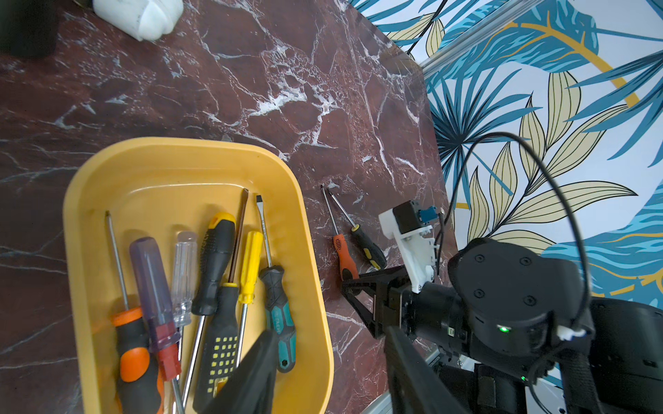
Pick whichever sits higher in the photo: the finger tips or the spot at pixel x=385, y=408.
The finger tips are higher in the photo.

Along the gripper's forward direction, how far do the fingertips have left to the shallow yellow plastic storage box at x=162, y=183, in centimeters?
Approximately 13.4 centimeters.

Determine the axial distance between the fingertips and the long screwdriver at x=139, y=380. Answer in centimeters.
About 3.1 centimeters.

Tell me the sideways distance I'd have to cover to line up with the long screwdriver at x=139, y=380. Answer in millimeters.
It's 135 millimeters left.

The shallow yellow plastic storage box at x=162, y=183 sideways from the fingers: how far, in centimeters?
Looks like 15.2 centimeters left.

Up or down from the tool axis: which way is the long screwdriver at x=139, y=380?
It's down.

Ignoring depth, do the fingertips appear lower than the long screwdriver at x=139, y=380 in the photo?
No.

